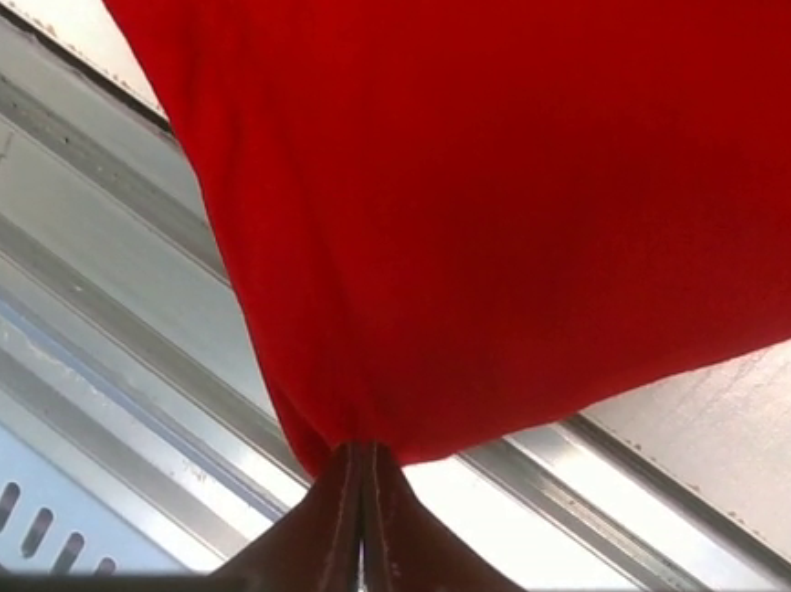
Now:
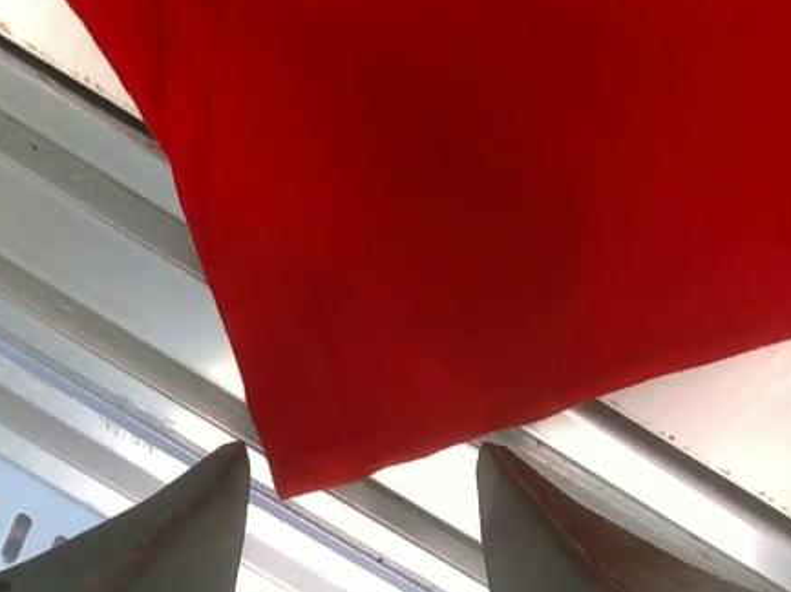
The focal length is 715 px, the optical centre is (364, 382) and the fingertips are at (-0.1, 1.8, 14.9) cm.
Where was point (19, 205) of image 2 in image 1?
[46, 187]
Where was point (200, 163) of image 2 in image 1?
[225, 171]
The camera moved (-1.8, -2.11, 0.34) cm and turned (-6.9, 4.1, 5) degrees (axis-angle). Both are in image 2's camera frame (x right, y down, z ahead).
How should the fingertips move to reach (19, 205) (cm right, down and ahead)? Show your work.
Same point in image 1: (46, 187)
Lens distortion: small
Corrected for the turn = (46, 187) rotated by (6.9, -4.1, -5) degrees = (-53, 115)
Parallax in y = 115 − 205 = -90 px
Pixels from centre = 115 − 382 = -267 px
Depth = (focal length × move down − pixels from centre × move ahead) ÷ parallax = (715 × (-2.11) − (-267) × 0.34) ÷ (-90) = (-1508.65 − (-90.78)) ÷ (-90) = -1417.87 ÷ (-90) = 15.8 cm
Right of the camera = (x − centre x) × depth ÷ focal length = (19 − 364) × 15.8 ÷ 715 = -7.6 cm
Down from the camera = (y − centre y) × depth ÷ focal length = (205 − 382) × 15.8 ÷ 715 = -3.9 cm
From the fingertips = (right, down, depth) − fingertips = (-7.6, -3.9, 15.8) − (-0.1, 1.8, 14.9) = (-7.5, -5.7, 0.9) cm
If I closed now, would that point be between the fingertips? no
